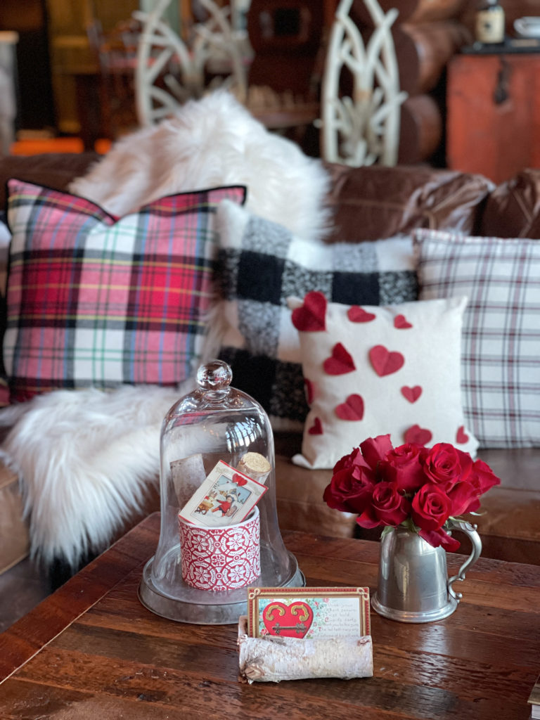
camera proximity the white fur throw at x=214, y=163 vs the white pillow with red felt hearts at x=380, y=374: white pillow with red felt hearts
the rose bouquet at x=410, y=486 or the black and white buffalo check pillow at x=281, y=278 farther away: black and white buffalo check pillow
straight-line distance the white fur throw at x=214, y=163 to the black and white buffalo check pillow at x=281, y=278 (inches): 14.3
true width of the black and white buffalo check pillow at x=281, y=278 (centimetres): 44.9
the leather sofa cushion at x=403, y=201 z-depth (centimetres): 274.4
